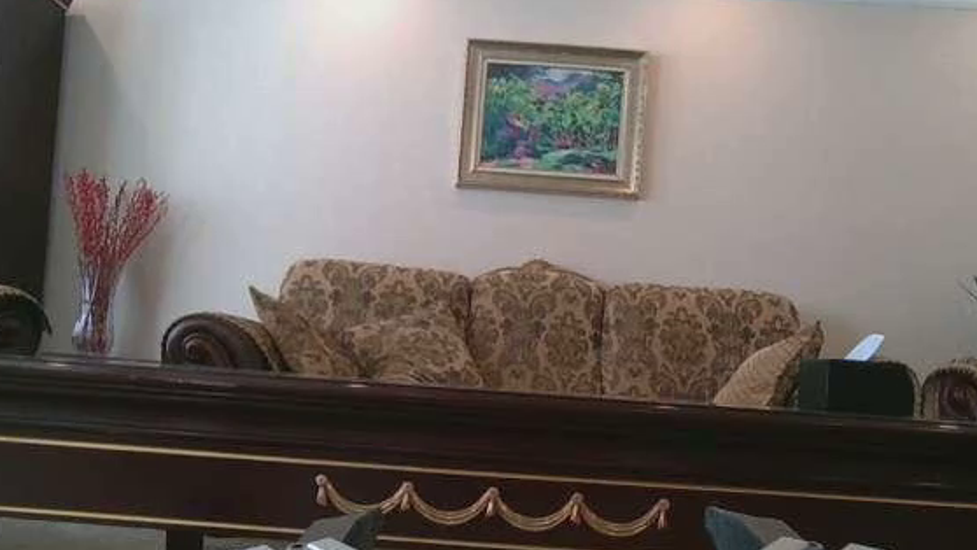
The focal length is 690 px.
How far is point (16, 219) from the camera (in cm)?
281.9
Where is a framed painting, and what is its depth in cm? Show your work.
Location: (552, 118)
Opposite edges: (464, 112), (644, 124)
Apparent size = √((644 - 464)² + (124 - 112)²) = 180 px
Actual size ≈ 79.0 cm
Depth = focal length · actual size / apparent size = 690 · 79.0 / 180 = 302.8 cm
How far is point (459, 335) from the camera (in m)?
2.61
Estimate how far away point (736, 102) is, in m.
3.01
